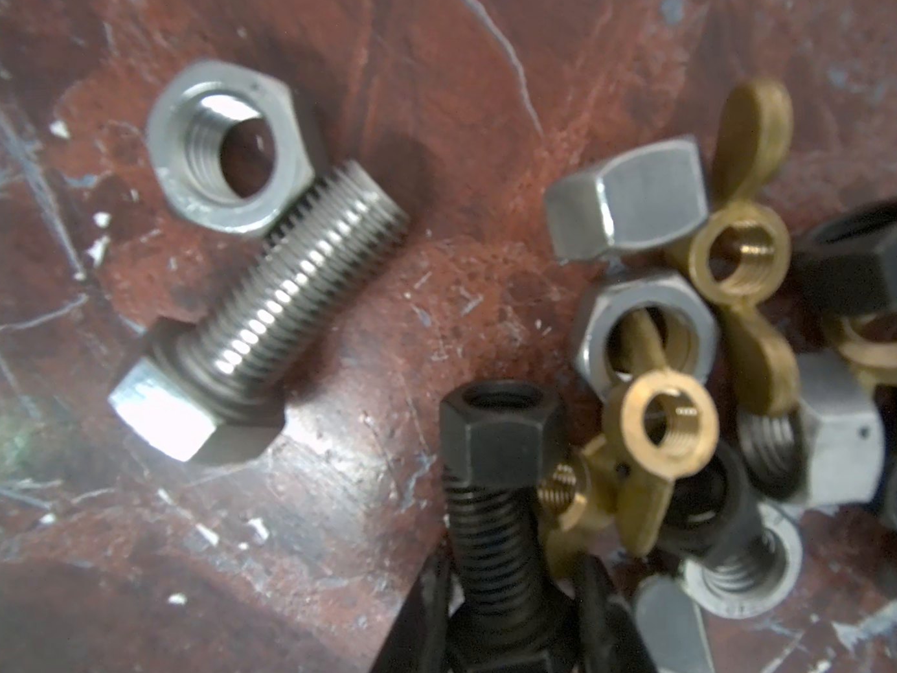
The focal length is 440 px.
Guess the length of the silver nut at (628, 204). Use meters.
Around 0.023 m, longest side.
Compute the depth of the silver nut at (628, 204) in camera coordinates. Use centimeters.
6.1 cm from the camera.
